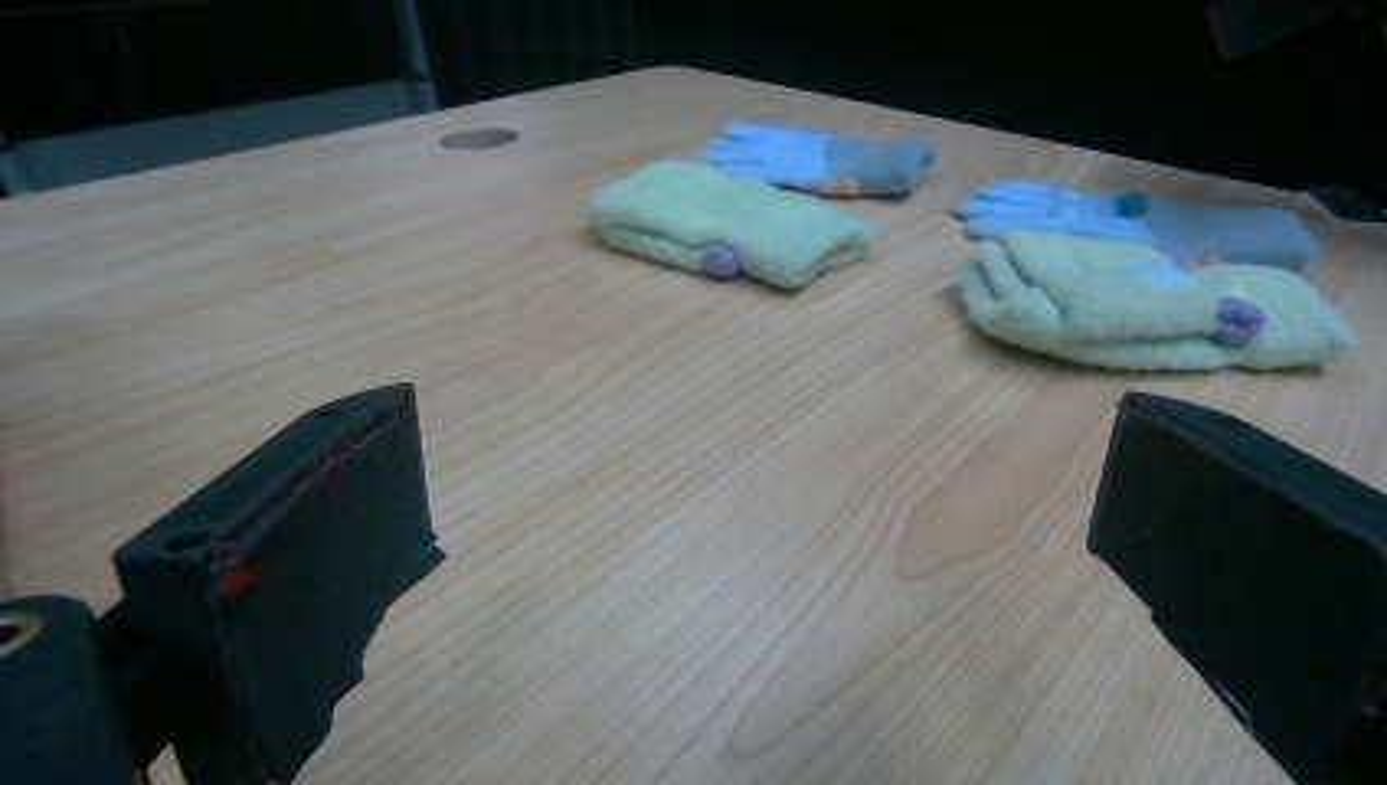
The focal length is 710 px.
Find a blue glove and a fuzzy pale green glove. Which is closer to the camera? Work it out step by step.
Blue glove: at (803, 158), depth ≈ 38.9 cm
Fuzzy pale green glove: at (704, 220), depth ≈ 29.3 cm
Compare the depths: 29.3 < 38.9
Closer: fuzzy pale green glove
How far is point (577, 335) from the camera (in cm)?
25.5
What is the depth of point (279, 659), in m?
0.063
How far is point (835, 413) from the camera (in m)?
0.216
